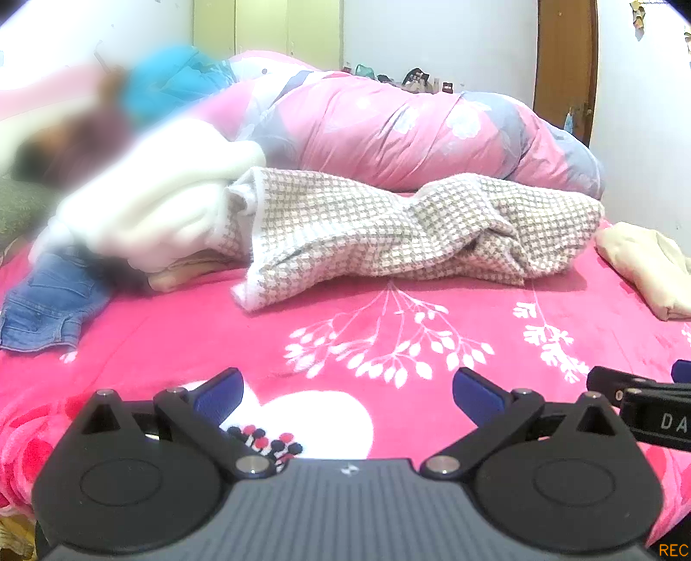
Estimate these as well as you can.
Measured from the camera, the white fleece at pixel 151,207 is 35.1 centimeters away.
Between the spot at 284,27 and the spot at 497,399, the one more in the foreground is the spot at 497,399.
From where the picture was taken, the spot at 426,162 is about 66.9 centimeters away.
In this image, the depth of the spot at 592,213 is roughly 36.5 centimeters.
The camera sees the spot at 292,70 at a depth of 78.7 centimeters.
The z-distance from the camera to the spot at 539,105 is 208.7 centimeters.
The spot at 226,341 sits 31.7 centimeters from the camera.
